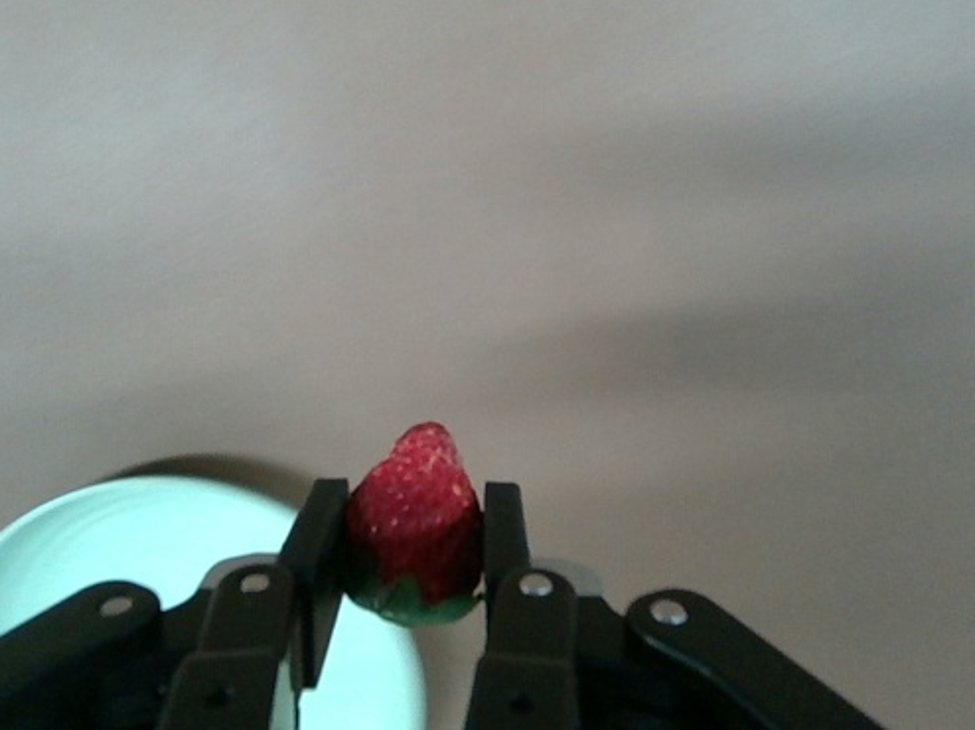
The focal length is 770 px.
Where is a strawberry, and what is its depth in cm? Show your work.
Location: (415, 517)
Endpoints: (413, 427), (413, 624)
Size in pixels = 624 - 427 = 197 px
Physical size: about 3.7 cm
Distance from the camera = focal length * physical size / size in pixels = 770 * 3.7 / 197 = 14.5 cm
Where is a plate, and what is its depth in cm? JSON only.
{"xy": [62, 563], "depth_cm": 32.1}
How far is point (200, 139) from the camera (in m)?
0.29
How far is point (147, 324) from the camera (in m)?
0.31
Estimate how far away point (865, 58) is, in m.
0.28
